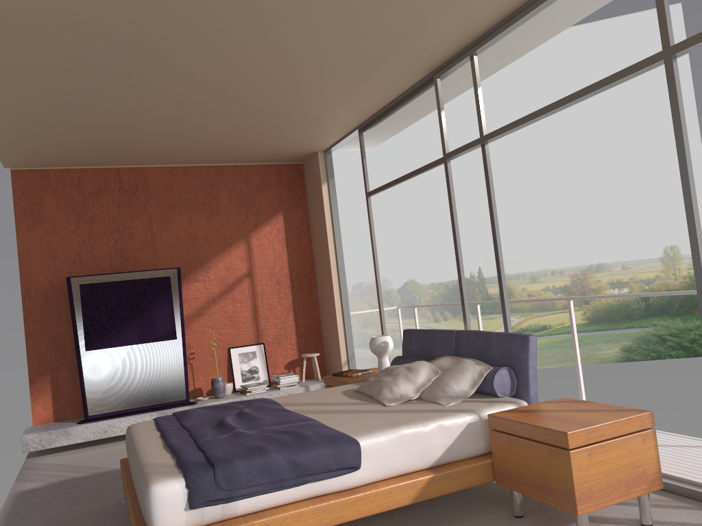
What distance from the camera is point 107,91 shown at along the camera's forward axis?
16.0ft

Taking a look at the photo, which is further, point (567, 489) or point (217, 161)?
point (217, 161)

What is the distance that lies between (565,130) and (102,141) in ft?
66.1

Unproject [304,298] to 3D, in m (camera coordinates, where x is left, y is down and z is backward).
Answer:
(0.62, 0.47, -8.06)

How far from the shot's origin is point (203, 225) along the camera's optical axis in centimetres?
763

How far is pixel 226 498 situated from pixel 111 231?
510cm

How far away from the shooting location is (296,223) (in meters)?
8.11

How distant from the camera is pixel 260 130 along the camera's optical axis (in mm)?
6476

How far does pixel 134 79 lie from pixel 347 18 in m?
1.78

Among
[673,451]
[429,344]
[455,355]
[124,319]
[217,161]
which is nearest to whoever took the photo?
[673,451]

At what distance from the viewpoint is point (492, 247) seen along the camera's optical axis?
929 inches

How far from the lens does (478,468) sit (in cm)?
339

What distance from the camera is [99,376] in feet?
21.6

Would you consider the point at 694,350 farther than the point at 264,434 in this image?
Yes

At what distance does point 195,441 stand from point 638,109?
2290 cm

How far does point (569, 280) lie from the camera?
2280 centimetres

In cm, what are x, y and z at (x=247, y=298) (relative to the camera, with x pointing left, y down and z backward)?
(132, 46, -776)

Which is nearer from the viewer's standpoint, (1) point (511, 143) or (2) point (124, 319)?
(2) point (124, 319)

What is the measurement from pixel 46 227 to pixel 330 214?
3307mm

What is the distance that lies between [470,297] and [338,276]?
16.9m

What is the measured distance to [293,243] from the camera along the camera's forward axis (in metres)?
8.07

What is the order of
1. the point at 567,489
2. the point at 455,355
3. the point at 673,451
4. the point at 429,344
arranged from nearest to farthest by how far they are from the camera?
the point at 567,489, the point at 673,451, the point at 455,355, the point at 429,344

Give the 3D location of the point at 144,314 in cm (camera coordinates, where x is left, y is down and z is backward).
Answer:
(233, 58, -686)
